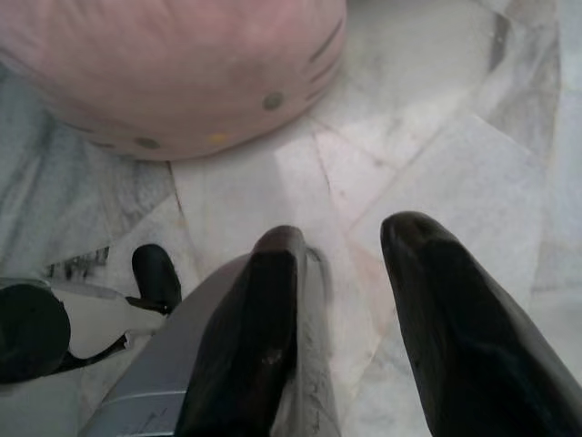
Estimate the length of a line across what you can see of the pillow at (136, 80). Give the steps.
Actual size ~ 36.5 cm
Edge pixels: (29, 80), (329, 80)
Apparent size = 329 - 29 = 300 px
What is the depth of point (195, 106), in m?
0.452
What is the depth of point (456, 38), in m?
0.621
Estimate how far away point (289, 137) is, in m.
0.648
